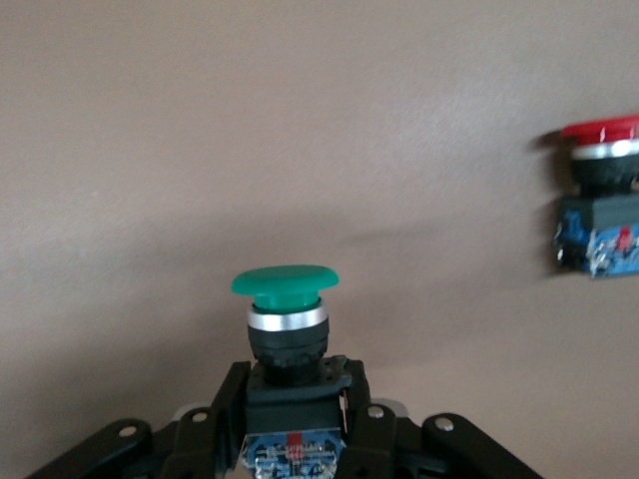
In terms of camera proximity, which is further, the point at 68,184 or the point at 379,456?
the point at 68,184

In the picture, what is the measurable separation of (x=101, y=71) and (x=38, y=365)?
169 millimetres

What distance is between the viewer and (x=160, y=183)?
0.686 ft

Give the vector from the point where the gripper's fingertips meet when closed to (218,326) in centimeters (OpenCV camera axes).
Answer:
(-4.8, -1.1, 5.5)

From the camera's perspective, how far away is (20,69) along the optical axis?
201 millimetres

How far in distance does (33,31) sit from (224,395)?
21.0 centimetres

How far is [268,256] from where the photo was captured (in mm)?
215

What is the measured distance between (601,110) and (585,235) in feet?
0.236

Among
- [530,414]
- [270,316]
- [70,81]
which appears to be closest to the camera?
[270,316]

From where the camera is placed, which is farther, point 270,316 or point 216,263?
point 216,263

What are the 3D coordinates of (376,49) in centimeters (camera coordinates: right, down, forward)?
(2.9, -10.1, 20.2)

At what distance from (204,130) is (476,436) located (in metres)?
0.185

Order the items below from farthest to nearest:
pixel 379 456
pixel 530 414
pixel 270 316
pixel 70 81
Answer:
pixel 530 414 → pixel 70 81 → pixel 270 316 → pixel 379 456

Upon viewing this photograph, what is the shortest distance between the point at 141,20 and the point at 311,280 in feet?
0.559

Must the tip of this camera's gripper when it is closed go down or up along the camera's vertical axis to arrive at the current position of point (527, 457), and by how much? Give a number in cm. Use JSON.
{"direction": "down", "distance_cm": 7.1}

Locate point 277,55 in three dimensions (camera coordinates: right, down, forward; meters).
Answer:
(-0.024, -0.097, 0.202)

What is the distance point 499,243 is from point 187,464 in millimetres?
188

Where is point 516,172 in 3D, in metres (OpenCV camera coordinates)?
(0.106, -0.038, 0.209)

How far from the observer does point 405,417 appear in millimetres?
124

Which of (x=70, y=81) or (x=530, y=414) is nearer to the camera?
(x=70, y=81)

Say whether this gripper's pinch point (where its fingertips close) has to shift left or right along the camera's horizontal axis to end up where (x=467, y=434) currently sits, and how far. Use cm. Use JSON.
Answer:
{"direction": "right", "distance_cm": 5.0}

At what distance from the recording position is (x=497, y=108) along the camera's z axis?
20.5 cm

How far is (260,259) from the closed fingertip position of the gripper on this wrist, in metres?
0.075

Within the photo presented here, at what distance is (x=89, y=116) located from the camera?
204 mm

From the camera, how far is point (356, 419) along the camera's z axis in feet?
0.373

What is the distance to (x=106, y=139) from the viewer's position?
0.676 feet

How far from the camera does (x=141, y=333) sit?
0.219 meters
